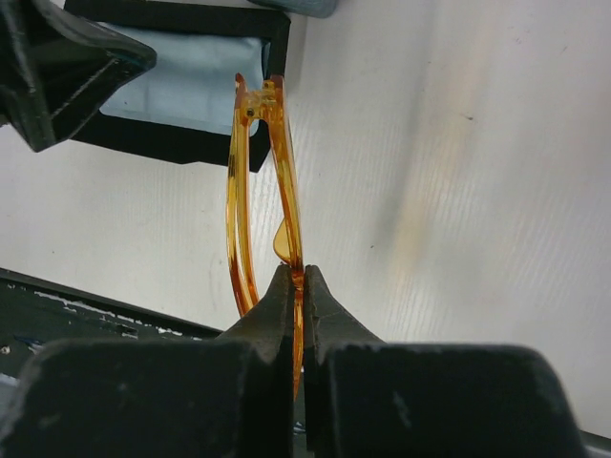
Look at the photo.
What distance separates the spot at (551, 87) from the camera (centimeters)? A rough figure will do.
23 centimeters
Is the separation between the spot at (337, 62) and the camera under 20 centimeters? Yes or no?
no
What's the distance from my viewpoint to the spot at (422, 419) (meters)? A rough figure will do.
0.03 meters
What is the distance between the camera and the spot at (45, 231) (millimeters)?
353 millimeters
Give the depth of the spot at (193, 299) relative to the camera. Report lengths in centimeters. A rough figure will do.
33 centimeters
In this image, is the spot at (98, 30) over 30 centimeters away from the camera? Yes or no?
no
